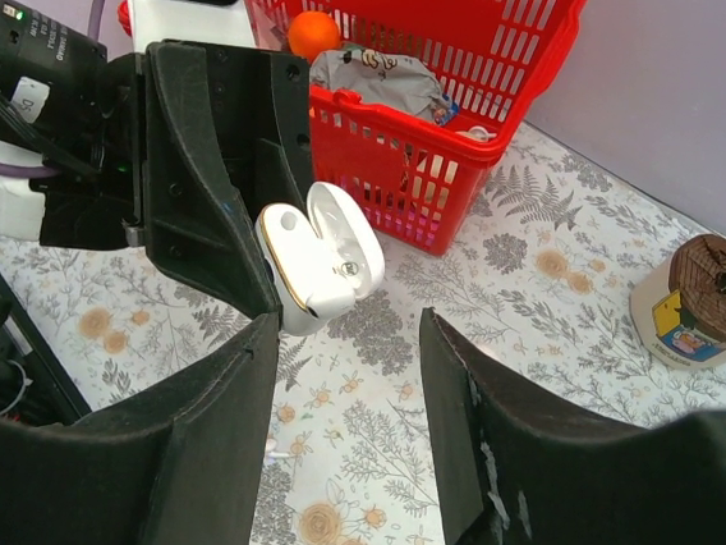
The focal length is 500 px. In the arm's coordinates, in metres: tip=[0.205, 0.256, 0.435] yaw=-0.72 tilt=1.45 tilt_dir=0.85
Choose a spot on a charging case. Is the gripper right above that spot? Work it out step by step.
Charging case: pixel (325, 256)
Where the gripper would land: (366, 506)
Offset right in the picture ~ -0.011 m
Offset up in the picture ~ 0.047 m
Picture right, in the arm's axes = (cos(yaw), sin(yaw)) = (cos(-0.72), sin(-0.72)) = (0.752, -0.659)
Picture up, in the arm's axes = (-sin(yaw), cos(yaw)) = (0.659, 0.752)
Move = offset right * picture right + offset up * picture up = -0.011 * (0.752, -0.659) + 0.047 * (0.659, 0.752) = (0.023, 0.043) m
Goal = tip + move = (0.205, 0.256) + (0.023, 0.043) = (0.228, 0.299) m
Length of the move = sqrt(0.023**2 + 0.043**2) = 0.049 m
Lined up (within 0.02 m)? 0.049 >= 0.02, so no
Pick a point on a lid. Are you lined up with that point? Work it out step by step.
Lid: pixel (340, 221)
Where the gripper would land: (366, 506)
Offset right in the picture ~ -0.005 m
Offset up in the picture ~ 0.058 m
Picture right, in the arm's axes = (cos(yaw), sin(yaw)) = (cos(-0.72), sin(-0.72)) = (0.752, -0.659)
Picture up, in the arm's axes = (-sin(yaw), cos(yaw)) = (0.659, 0.752)
Move = offset right * picture right + offset up * picture up = -0.005 * (0.752, -0.659) + 0.058 * (0.659, 0.752) = (0.034, 0.047) m
Goal = tip + move = (0.205, 0.256) + (0.034, 0.047) = (0.239, 0.303) m
Length of the move = sqrt(0.034**2 + 0.047**2) = 0.058 m
Lined up (within 0.02 m)? 0.058 >= 0.02, so no
